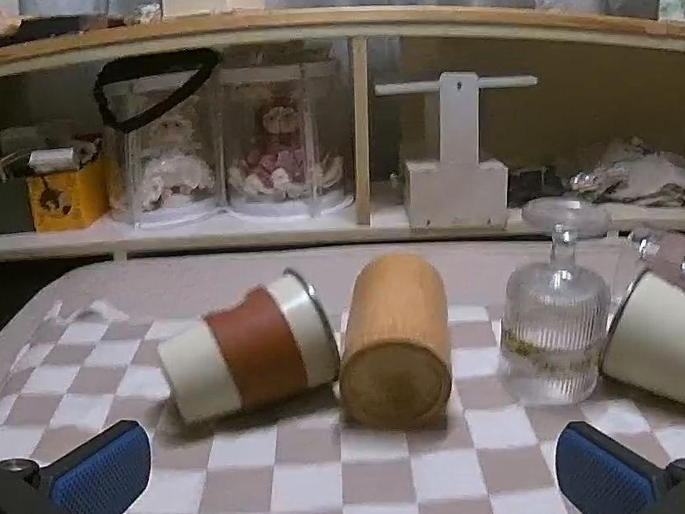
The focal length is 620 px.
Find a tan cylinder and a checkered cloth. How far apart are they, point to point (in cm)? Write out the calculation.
Tan cylinder: pixel (395, 344), depth ≈ 35.5 cm
Checkered cloth: pixel (288, 498), depth ≈ 32.5 cm
Offset across the image ≈ 10.2 cm
Depth offset = 35.5 − 32.5 = 3.0 cm
Distance = √(offset across the image² + depth offset²) = √(10.2² + 3.0²) = 10.6 cm
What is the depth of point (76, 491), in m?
0.10
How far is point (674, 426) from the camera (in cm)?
35.9
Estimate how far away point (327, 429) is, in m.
0.38
